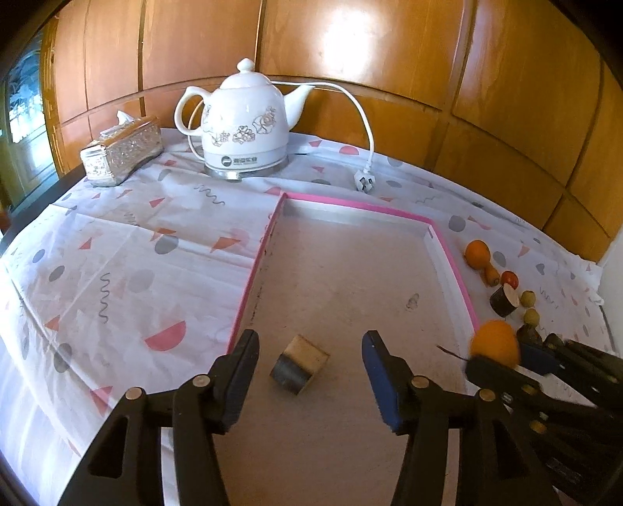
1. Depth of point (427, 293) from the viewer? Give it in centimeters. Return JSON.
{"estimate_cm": 22.0}
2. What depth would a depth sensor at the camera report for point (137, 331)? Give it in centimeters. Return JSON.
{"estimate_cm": 15.8}
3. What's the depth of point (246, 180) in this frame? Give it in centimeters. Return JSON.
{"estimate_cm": 33.9}
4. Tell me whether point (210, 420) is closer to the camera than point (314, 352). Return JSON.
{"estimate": true}
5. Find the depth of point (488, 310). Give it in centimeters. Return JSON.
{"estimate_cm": 22.3}
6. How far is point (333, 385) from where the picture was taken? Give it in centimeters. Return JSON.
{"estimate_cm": 15.1}
